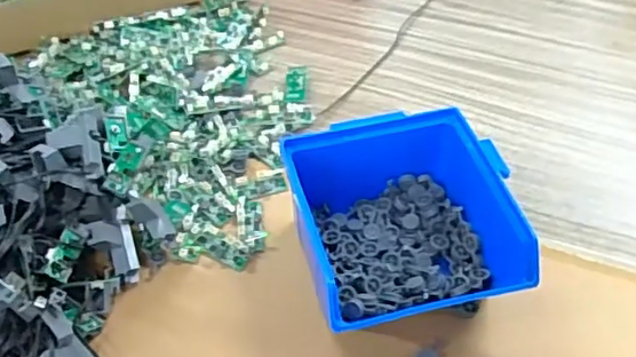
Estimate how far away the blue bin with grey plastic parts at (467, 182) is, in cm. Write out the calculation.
Edge pixels: (300, 242), (510, 192)
Physical size ≈ 13.1 cm
Apparent size = √((510 - 300)² + (242 - 192)²) = 216 px
Focal length ≈ 640 px
Depth = focal length × physical size / apparent size = 640 × 13.1 / 216 = 38.8 cm
